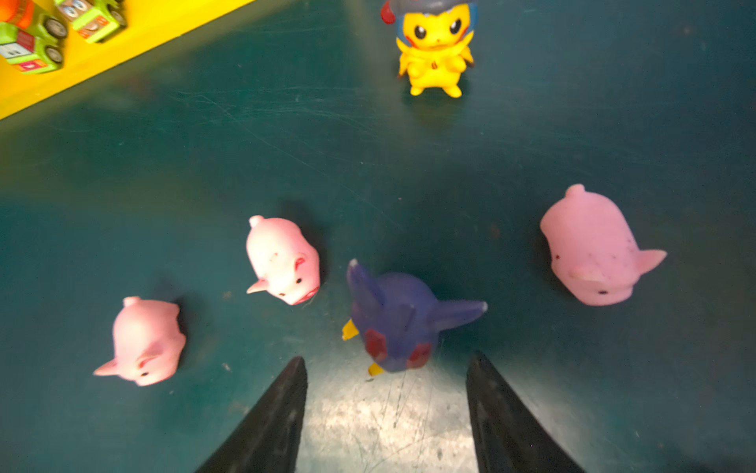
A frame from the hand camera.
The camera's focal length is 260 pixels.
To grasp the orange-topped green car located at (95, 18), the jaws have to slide left.
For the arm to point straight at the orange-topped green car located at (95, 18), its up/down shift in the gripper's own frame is thirteen centimetres up.
